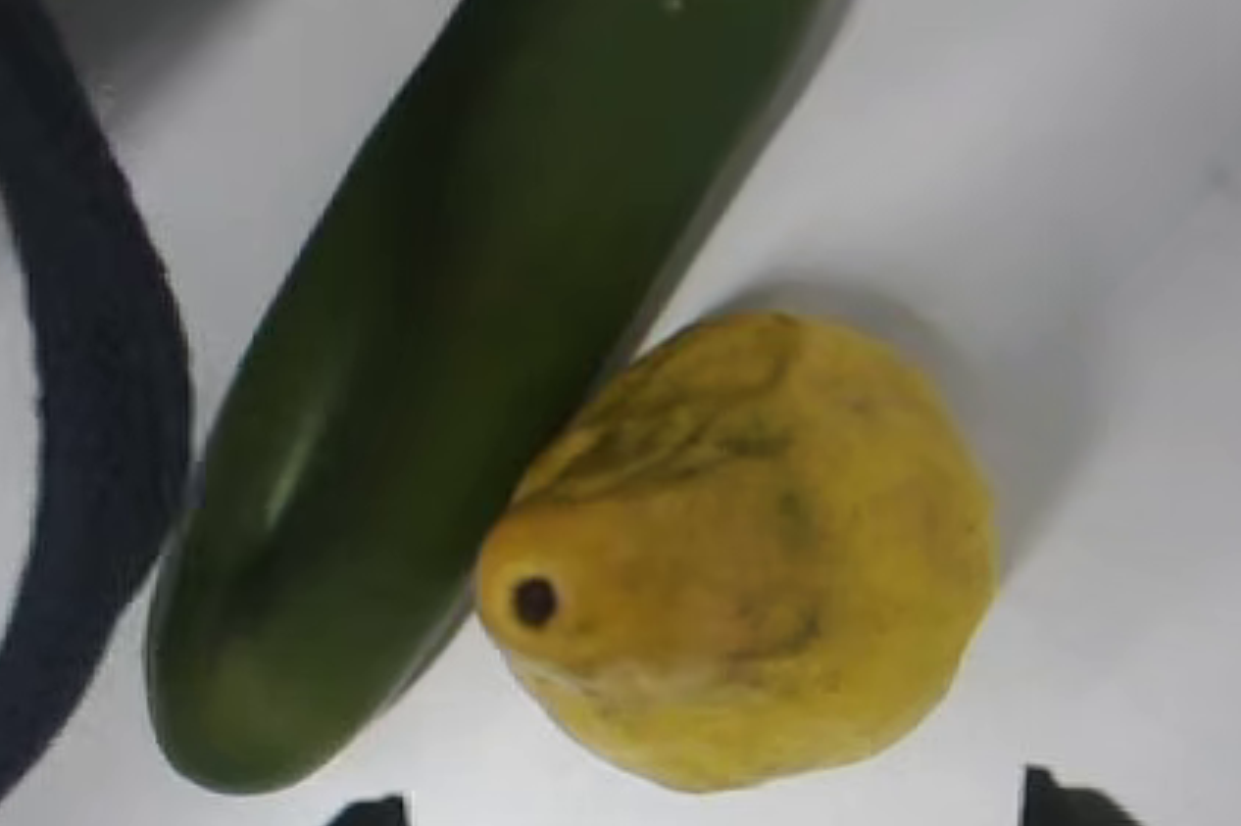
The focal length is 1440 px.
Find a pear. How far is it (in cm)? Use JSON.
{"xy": [757, 545], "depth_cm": 17.0}
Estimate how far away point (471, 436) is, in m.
0.211
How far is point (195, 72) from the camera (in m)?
0.245
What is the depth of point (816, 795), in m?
0.244
